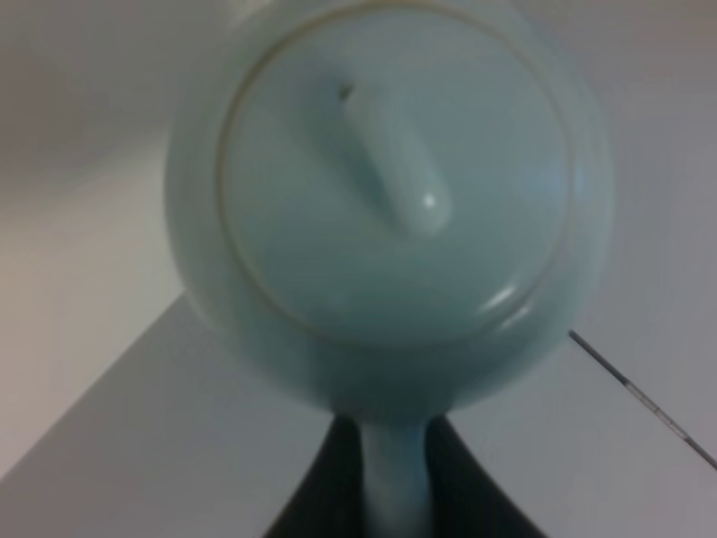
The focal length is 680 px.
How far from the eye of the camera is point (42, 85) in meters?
0.167

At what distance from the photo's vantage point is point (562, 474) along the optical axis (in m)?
0.362

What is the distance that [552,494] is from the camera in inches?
14.27

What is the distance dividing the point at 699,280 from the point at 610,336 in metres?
0.053

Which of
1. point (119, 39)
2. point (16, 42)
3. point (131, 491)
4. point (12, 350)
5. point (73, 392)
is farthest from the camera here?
point (131, 491)

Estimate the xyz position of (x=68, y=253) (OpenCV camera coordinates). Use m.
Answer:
(-0.094, -0.005, 0.221)

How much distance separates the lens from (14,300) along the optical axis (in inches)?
8.57

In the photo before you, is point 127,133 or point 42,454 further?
point 42,454

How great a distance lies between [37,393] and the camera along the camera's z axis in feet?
0.885

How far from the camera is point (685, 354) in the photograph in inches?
13.96

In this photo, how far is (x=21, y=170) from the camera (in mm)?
182

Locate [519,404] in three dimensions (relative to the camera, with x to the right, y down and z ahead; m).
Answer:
(0.085, 0.072, 0.369)

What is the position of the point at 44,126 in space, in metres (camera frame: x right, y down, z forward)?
(-0.081, -0.037, 0.176)

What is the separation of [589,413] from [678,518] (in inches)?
2.56

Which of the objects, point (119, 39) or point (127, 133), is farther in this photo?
point (127, 133)

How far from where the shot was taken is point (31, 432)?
0.288 m

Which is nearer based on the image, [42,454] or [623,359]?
[42,454]

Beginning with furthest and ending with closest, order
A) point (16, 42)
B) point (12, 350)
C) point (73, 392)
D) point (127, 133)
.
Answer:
point (73, 392) > point (12, 350) > point (127, 133) > point (16, 42)

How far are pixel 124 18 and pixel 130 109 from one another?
0.030 m

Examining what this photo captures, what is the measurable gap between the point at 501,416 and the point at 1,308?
0.830 ft

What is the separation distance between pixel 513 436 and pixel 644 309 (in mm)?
96

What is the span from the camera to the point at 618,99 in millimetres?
363

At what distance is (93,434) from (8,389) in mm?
87
